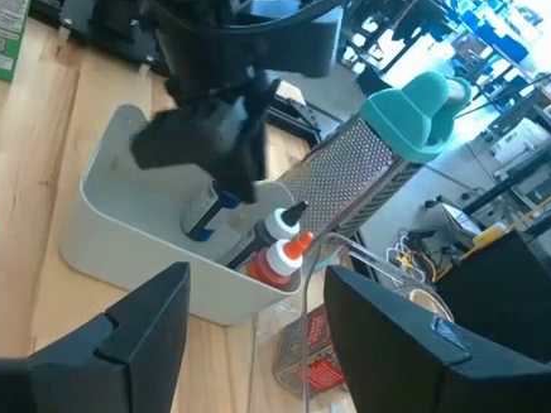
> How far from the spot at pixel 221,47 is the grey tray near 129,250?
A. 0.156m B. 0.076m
A
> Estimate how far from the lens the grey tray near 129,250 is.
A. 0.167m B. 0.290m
B
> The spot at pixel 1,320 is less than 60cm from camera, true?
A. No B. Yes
B
